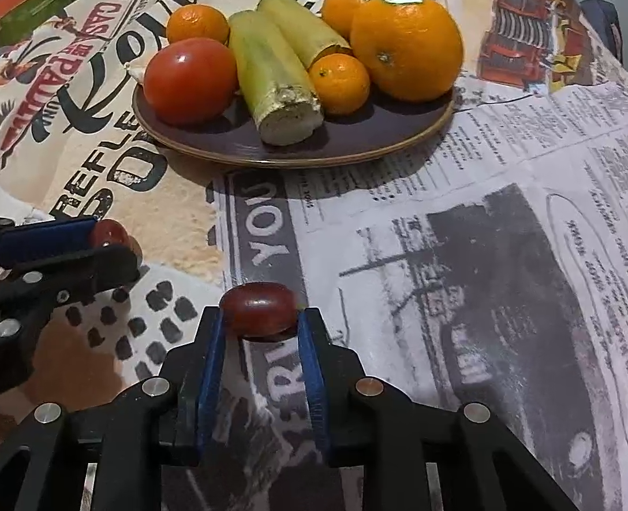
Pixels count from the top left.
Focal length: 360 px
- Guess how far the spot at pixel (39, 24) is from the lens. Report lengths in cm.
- 84.9cm
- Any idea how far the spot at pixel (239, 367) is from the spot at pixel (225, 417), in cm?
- 1.9cm
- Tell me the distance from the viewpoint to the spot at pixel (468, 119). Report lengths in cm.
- 17.3cm
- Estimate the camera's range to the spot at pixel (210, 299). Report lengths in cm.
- 13.3cm
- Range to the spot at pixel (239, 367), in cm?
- 11.9cm
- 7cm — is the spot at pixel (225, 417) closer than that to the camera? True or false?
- false
